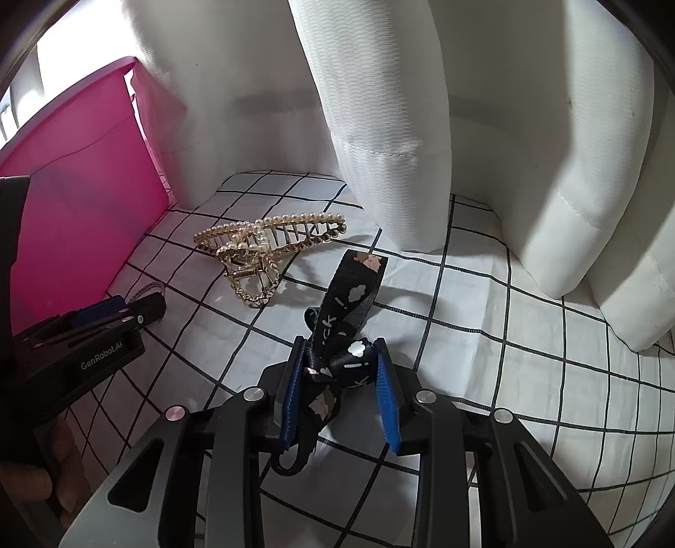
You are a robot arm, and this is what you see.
Depth reading at the spot at pixel <344, 507>?
A: 17 mm B: 38 mm C: 8 mm D: 82 mm
Answer:
D: 82 mm
Quick check: how far is the black printed ribbon bow at <337, 337> from the spot at pixel <373, 454>?
A: 164 mm B: 95 mm C: 55 mm D: 284 mm
Answer:
C: 55 mm
I'd like the distance from the camera to the black printed ribbon bow at <337, 337>.
A: 50 mm B: 107 mm C: 226 mm
Answer:
B: 107 mm
Let me know the depth of the spot at pixel <395, 129>.
A: 16 mm B: 96 mm C: 53 mm D: 29 mm
Answer:
B: 96 mm
In three-dimensional space, how far apart are the spot at pixel <395, 129> and the spot at pixel <487, 366>?
A: 235 mm B: 119 mm C: 60 mm
Answer:
B: 119 mm
What is the distance between the camera and the spot at pixel <178, 363>?
A: 130 mm B: 514 mm C: 258 mm D: 1025 mm
Answer:
A: 130 mm
Of the spot at pixel <279, 100> and the spot at pixel <482, 404>, which sits deeper in the scene?
A: the spot at pixel <482, 404> B: the spot at pixel <279, 100>
Answer:
B: the spot at pixel <279, 100>
